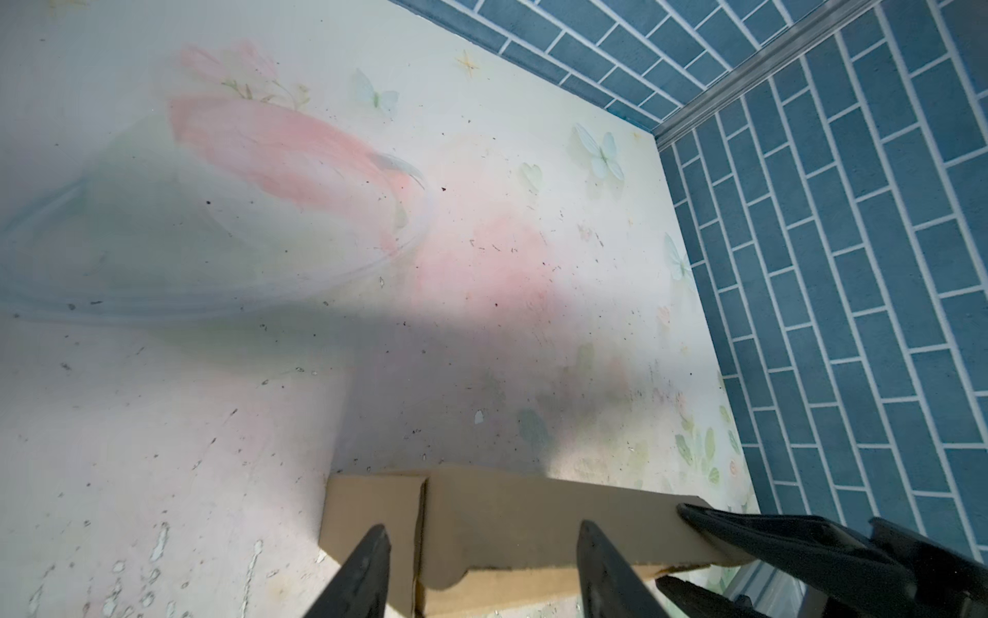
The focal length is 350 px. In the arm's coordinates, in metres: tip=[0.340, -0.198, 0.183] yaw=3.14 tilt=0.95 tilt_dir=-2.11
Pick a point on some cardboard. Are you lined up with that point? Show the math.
Cardboard: at (495, 533)
Where the gripper would land if it went straight down: (411, 518)
Offset right in the picture ≈ 0.022 m
Offset up in the picture ≈ -0.004 m
Picture right, in the arm's axes = (cos(yaw), sin(yaw)) = (cos(3.14), sin(3.14)) = (-1.000, 0.002)
Picture up, in the arm's axes = (-sin(yaw), cos(yaw)) = (-0.002, -1.000)
Move = offset right × picture right + offset up × picture up = 0.022 × (-1.000, 0.002) + (-0.004) × (-0.002, -1.000) = (-0.022, 0.004) m
Target = tip + move = (0.340, -0.198) + (-0.022, 0.004) = (0.318, -0.194) m
Length of the move = √((-0.022)² + 0.004²) = 0.022 m
Lined up (within 0.02 m)? 0.022 ≥ 0.02, so no
